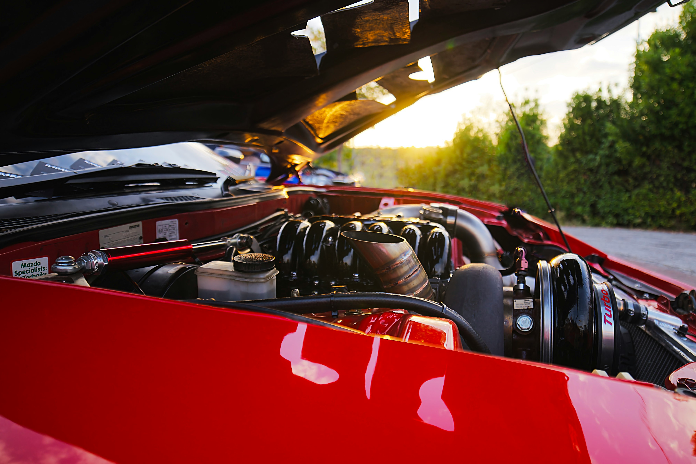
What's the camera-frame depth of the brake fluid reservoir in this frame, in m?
0.698 meters
